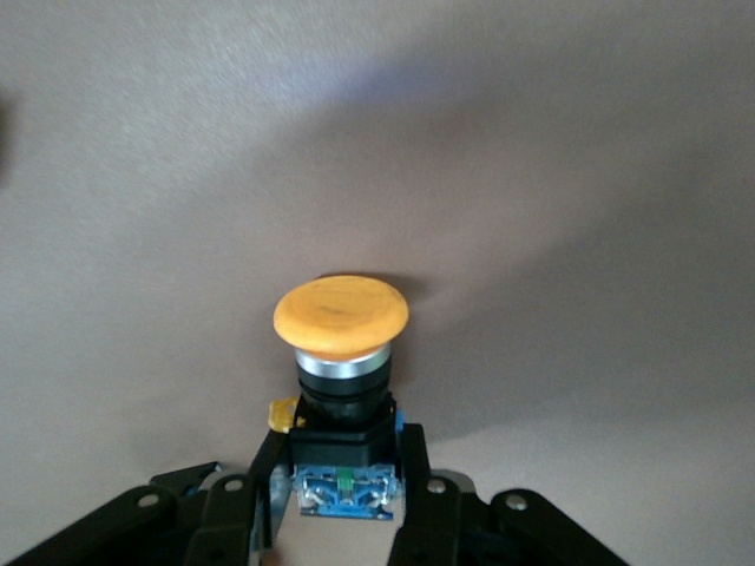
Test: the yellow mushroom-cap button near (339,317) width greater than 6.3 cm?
No
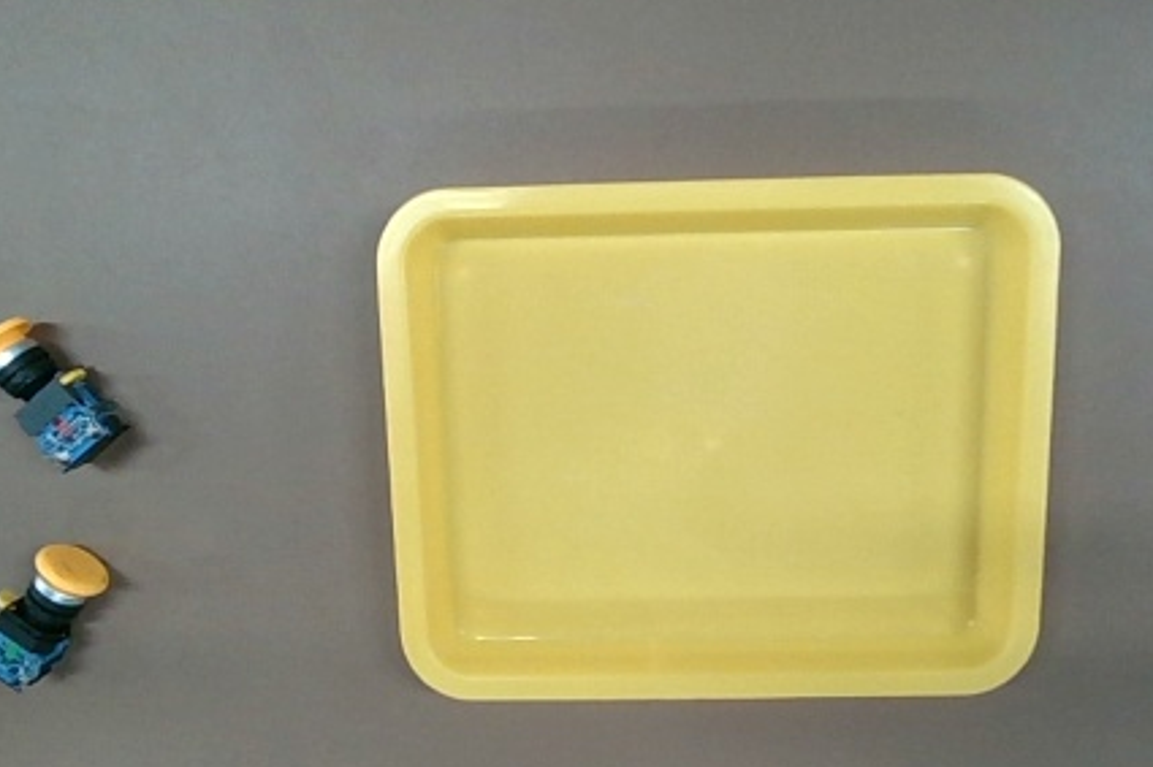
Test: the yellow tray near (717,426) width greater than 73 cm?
No
